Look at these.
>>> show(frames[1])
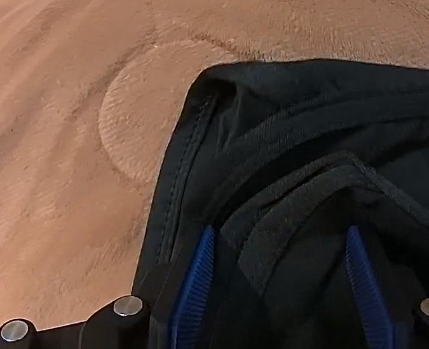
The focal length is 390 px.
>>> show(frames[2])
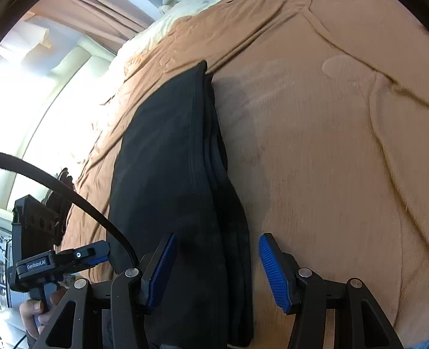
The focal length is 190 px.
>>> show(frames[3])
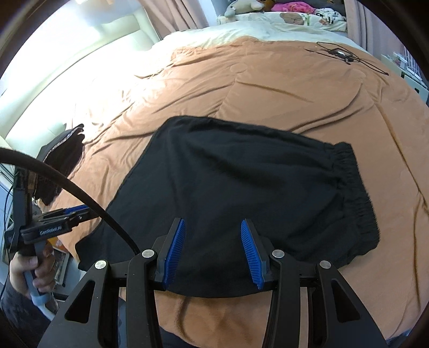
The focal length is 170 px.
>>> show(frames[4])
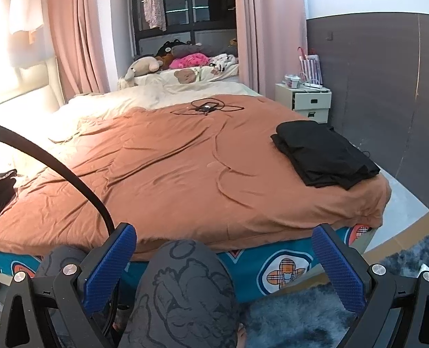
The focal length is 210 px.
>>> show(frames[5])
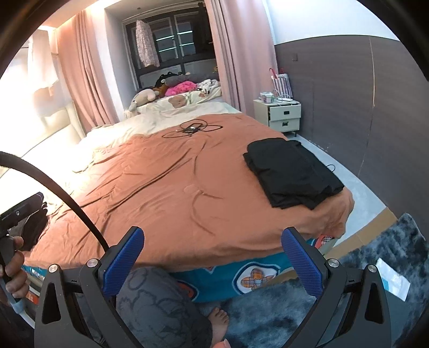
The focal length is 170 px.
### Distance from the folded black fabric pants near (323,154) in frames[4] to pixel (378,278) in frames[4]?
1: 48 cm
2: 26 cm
1

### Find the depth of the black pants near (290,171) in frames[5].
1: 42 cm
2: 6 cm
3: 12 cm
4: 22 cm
1

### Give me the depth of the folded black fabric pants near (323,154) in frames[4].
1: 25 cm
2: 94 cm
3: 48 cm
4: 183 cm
3

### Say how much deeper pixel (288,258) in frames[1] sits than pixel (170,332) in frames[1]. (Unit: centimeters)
3 cm

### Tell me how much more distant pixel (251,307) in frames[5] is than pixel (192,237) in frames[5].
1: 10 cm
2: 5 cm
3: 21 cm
1

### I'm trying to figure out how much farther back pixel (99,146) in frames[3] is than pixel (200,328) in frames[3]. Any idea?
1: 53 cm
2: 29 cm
2

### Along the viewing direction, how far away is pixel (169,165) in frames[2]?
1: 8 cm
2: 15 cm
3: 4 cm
2

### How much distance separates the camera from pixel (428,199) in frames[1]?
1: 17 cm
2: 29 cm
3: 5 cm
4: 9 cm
4

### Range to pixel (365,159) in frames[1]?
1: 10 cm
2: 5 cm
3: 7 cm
1

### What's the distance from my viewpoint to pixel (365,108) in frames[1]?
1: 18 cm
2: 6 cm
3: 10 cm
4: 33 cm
3

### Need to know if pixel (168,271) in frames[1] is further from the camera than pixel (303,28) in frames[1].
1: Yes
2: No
2

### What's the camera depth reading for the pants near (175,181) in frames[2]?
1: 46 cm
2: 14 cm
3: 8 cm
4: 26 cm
2

